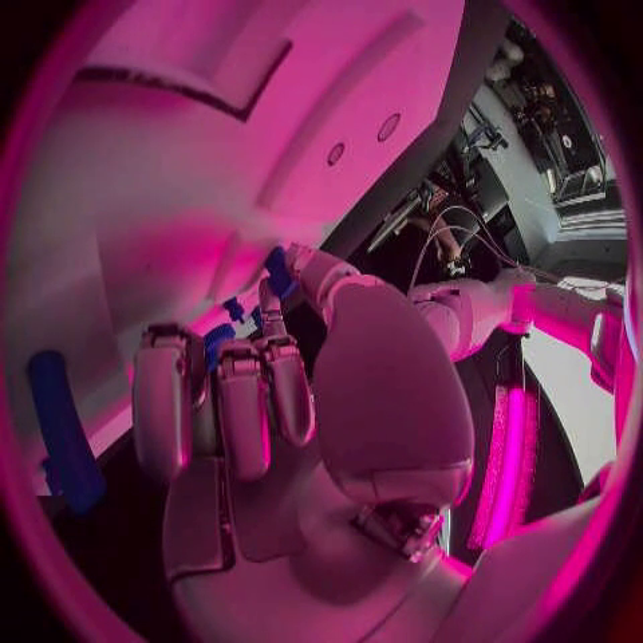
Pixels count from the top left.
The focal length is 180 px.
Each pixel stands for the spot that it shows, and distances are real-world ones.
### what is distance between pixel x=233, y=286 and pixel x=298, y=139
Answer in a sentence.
It's about 0.090 metres.

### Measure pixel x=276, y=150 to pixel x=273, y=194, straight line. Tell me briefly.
0.020 metres or so.

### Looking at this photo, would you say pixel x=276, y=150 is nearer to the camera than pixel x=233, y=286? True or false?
True.

